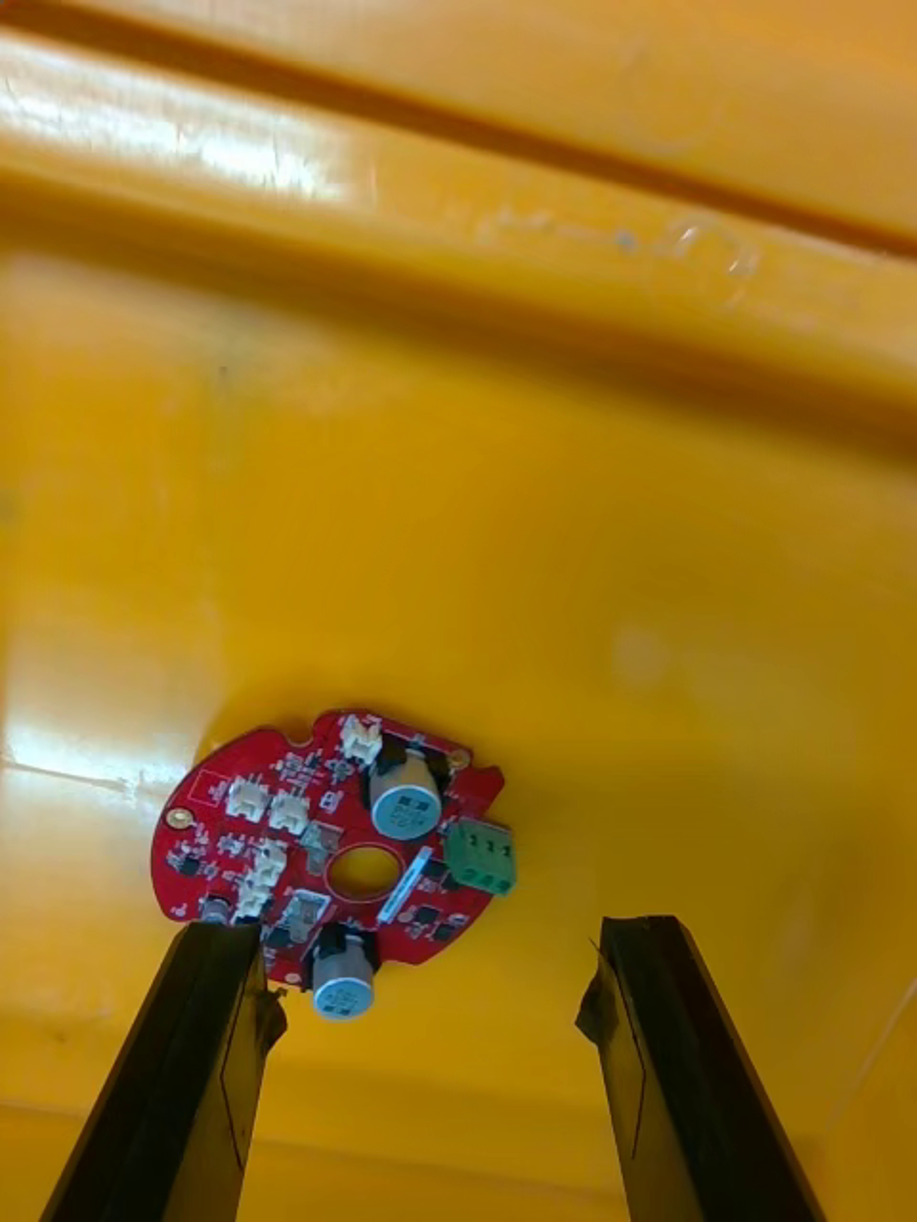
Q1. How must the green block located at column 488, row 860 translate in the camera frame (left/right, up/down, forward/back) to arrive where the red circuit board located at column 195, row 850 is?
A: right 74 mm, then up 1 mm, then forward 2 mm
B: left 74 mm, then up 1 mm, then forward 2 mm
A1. B

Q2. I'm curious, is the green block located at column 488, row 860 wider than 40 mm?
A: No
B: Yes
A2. A

